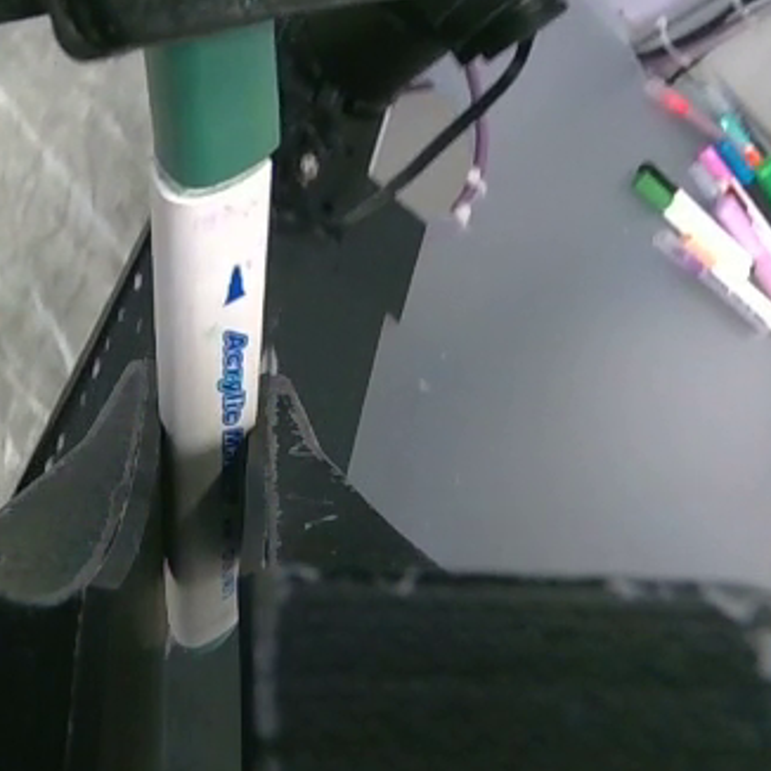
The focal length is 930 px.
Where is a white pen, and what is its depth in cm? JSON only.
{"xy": [211, 346], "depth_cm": 10.2}
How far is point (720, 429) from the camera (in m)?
0.571
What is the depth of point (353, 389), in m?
0.398
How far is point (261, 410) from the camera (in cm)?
12.0
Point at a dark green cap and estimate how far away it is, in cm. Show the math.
Location: (216, 98)
Edges: (153, 113), (277, 101)
Apparent size = √((277 − 153)² + (113 − 101)²) = 125 px
Physical size ≈ 1.1 cm
Depth = focal length × physical size ÷ apparent size = 930 × 1.1 ÷ 125 = 8.2 cm
